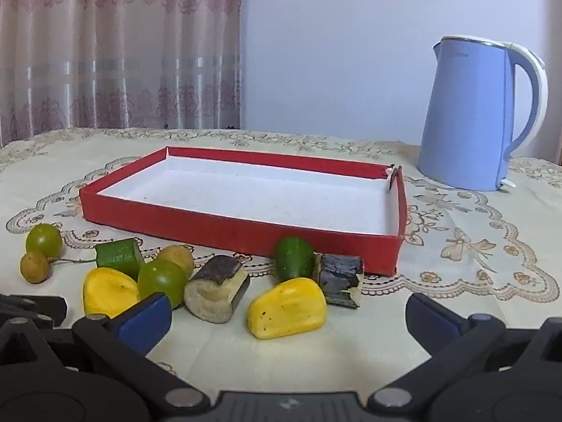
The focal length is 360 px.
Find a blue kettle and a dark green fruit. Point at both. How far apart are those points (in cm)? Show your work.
Blue kettle: pixel (467, 146), depth ~ 47.6 cm
Dark green fruit: pixel (292, 256), depth ~ 25.3 cm
Difference in the image plane ~ 29.1 cm
Depth difference = 47.6 - 25.3 = 22.3 cm
Distance = sqrt(difference in the image plane**2 + depth difference**2) = sqrt(29.1**2 + 22.3**2) = 36.7 cm
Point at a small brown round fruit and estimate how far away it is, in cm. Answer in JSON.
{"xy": [35, 267], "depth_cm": 22.5}
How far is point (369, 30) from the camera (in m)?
1.11
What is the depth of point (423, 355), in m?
0.20
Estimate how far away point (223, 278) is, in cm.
21.6
